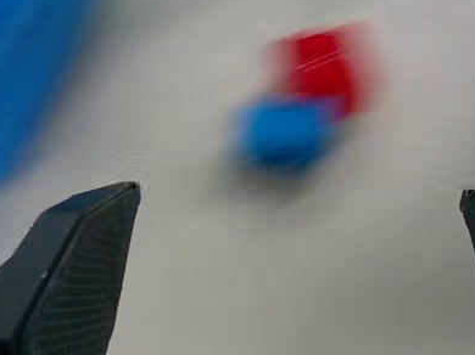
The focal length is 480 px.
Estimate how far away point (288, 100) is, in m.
0.199
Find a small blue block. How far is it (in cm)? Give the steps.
Position in the image: (286, 134)
Edges: (242, 131), (332, 139)
Size in the image = √((332 - 242)² + (139 - 131)²) = 90 px
Physical size ≈ 3.6 cm
Distance = focal length × physical size / size in the image = 480 × 3.6 / 90 = 19.2 cm
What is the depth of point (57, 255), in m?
0.067
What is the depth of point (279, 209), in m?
0.180
